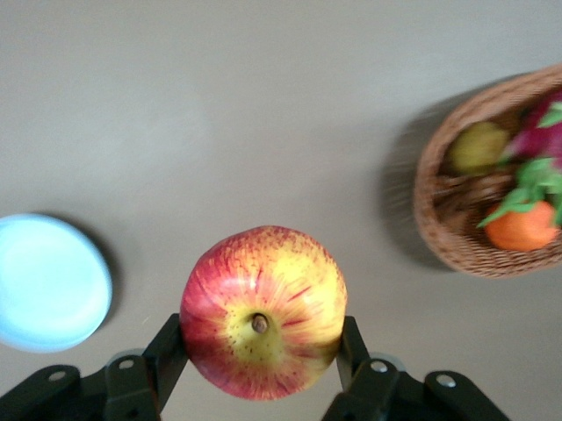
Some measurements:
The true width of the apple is 6.6 cm.
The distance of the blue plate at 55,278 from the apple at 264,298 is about 48.2 cm.
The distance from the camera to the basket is 44.5 cm.
